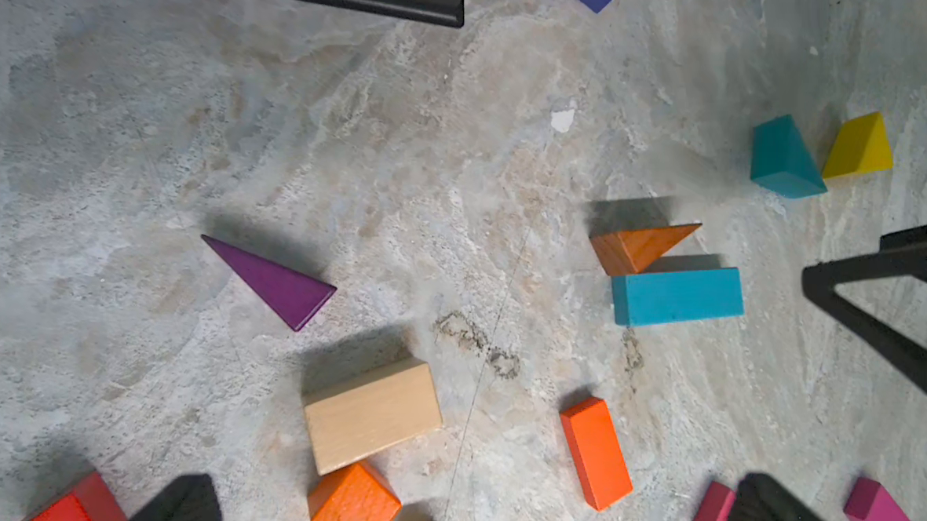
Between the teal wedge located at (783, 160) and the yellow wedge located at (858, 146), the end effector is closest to the teal wedge.
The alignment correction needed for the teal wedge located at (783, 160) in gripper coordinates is 21.3 cm to the right and 5.1 cm down.
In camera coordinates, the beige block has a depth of 24.0 cm.
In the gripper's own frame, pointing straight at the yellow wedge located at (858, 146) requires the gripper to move down.
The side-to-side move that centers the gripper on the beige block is 4.3 cm to the left.
